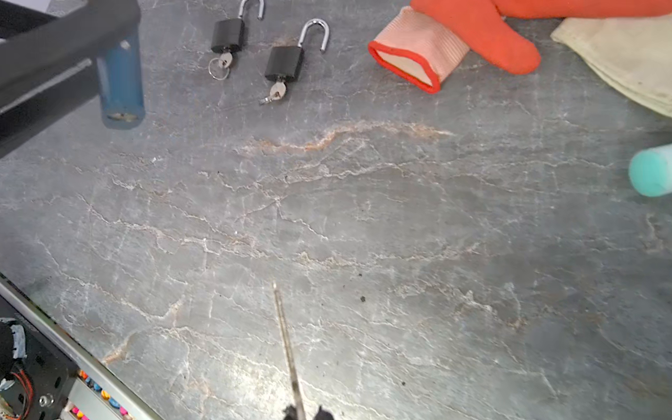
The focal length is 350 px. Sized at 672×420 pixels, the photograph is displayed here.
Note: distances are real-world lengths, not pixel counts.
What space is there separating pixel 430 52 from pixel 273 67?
0.140 m

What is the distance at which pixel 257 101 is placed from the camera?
34.2 centimetres

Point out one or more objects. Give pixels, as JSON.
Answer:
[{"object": "thin key", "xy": [288, 350]}]

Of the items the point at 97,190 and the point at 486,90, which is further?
the point at 97,190

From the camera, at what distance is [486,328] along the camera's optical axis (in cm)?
24.0

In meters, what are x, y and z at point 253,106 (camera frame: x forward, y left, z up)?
(0.342, 0.081, 0.093)

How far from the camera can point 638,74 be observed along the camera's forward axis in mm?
249

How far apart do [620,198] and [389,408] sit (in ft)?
0.641

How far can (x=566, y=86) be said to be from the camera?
267 mm

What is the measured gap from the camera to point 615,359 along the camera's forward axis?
0.718 feet

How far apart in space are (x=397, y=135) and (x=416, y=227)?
2.85 inches

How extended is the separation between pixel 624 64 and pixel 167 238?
1.241 feet

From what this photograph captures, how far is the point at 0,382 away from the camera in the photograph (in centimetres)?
32.4

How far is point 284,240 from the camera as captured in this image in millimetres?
297

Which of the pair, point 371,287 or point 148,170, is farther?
point 148,170

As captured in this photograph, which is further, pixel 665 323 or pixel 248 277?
pixel 248 277

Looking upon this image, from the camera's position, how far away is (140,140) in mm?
375

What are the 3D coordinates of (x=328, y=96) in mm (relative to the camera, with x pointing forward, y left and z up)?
(320, 8, 93)
